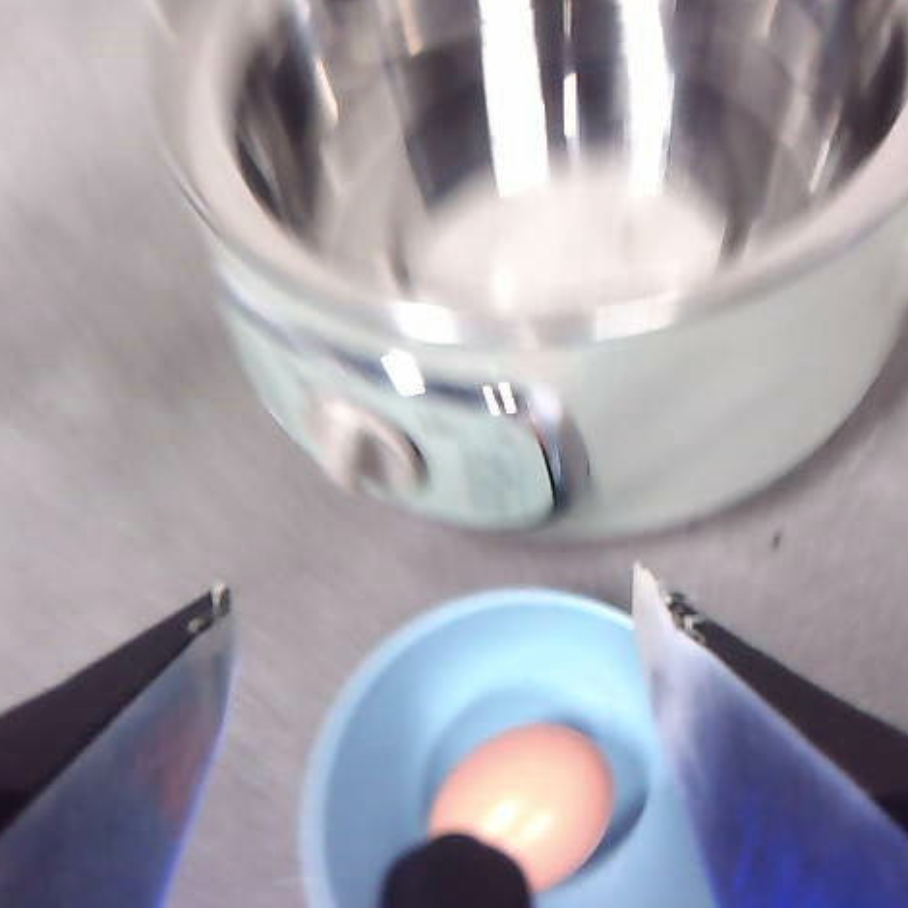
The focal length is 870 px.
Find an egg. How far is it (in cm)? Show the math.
Location: (532, 793)
Endpoints: (463, 761), (602, 836)
Apparent size = √((602 - 463)² + (836 - 761)²) = 158 px
True size ≈ 4.6 cm
Depth = focal length × true size / apparent size = 870 × 4.6 / 158 = 25.3 cm
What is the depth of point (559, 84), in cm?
36.5
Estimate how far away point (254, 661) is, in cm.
32.2
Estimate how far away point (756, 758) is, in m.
0.096
